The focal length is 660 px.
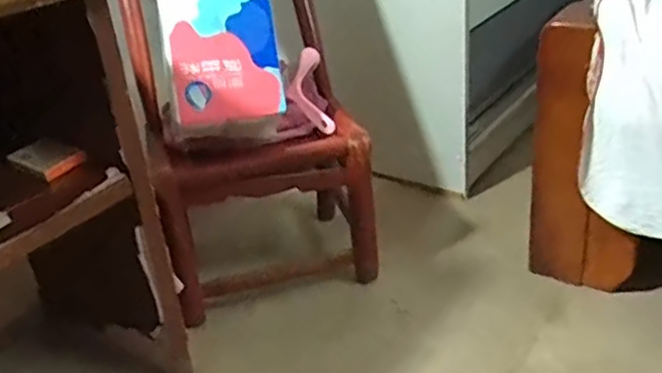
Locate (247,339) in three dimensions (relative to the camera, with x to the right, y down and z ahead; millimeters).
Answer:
(-147, 268, 1154)

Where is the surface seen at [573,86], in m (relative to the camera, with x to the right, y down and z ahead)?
(0.365, -0.150, 0.995)

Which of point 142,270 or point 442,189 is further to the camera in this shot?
point 442,189

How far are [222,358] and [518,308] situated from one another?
513 mm

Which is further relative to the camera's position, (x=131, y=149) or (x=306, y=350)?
(x=306, y=350)

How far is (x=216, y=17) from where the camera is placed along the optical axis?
1.03m

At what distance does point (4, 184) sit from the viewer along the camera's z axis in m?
0.86

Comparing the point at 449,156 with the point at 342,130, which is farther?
the point at 449,156

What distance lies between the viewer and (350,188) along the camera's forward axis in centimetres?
118.2

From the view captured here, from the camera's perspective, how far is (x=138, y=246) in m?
0.92

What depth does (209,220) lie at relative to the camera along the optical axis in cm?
140.3

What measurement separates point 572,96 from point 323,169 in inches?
16.80

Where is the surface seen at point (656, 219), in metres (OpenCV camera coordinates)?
(0.498, 0.050, 1.009)

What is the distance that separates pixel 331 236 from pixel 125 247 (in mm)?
556

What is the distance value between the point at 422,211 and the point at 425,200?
0.05 metres

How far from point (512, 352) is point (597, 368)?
0.428 feet

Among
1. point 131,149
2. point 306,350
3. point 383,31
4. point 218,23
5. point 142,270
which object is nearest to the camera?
point 131,149

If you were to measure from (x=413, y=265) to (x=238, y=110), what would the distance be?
18.62 inches

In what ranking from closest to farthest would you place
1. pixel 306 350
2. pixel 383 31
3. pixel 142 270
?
pixel 142 270 < pixel 306 350 < pixel 383 31

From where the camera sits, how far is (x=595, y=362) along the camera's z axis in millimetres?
1026

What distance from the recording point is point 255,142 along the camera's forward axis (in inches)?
44.42

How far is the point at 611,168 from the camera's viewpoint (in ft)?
3.38

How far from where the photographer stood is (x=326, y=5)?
4.725 ft
